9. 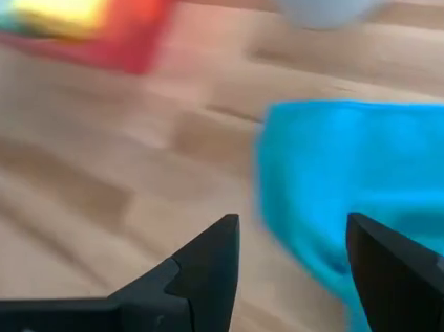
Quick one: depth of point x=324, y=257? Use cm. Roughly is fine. ~19 cm
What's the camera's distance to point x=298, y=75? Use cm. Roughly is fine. ~25 cm
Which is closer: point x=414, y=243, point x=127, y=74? Point x=414, y=243
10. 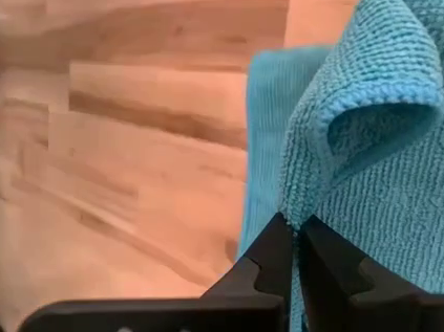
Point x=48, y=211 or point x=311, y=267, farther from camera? Point x=48, y=211
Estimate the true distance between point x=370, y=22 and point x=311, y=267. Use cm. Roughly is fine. ~7 cm
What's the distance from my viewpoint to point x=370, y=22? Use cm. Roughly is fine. ~10 cm
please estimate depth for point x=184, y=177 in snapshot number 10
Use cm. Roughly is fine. ~24 cm
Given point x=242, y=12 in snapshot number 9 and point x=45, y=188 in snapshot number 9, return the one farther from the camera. Point x=45, y=188 in snapshot number 9
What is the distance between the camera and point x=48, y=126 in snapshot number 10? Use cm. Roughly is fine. ~37 cm
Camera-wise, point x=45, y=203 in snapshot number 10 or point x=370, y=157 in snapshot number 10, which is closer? Point x=370, y=157 in snapshot number 10
